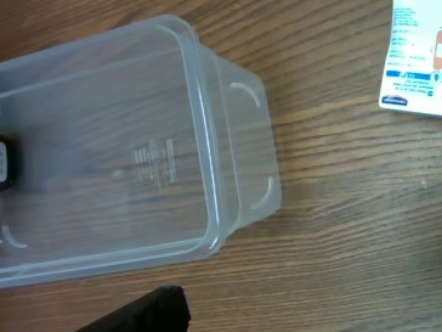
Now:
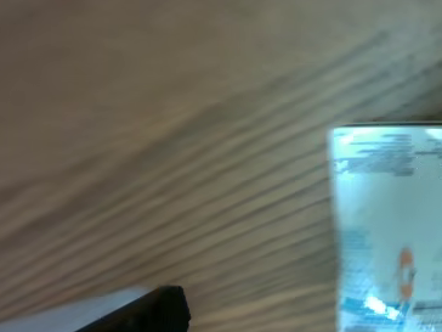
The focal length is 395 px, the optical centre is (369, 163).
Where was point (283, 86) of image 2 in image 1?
out of view
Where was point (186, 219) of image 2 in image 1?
[271, 36]
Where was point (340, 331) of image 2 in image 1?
[383, 94]
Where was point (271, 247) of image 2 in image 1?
[332, 62]
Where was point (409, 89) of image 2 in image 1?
out of view
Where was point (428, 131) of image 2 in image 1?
out of view
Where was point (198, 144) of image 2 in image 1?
out of view
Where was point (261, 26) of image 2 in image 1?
out of view
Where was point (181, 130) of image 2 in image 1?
out of view
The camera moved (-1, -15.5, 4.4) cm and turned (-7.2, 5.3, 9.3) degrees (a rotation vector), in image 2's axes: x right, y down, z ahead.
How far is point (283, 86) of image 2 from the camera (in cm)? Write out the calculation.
Same point in image 1: out of view, so can't triangulate
Depth ≈ 21.9 cm
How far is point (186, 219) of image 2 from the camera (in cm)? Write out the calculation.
Same point in image 1: (271, 36)
Lens distortion: small
Without the rotation = (271, 36) rotated by (7.2, -5.3, -9.3) degrees = (200, -4)
Disparity in y = -4 - 219 = -223 px
Pixels from centre = -4 - 163 = -167 px
Depth = (focal length × move down - pixels from centre × move ahead) / disparity = (395 × (-15.5) - (-167) × 4.4) / (-223) = (-6122.5 - (-734.8)) / (-223) = -5387.7 / (-223) = 24.2 cm
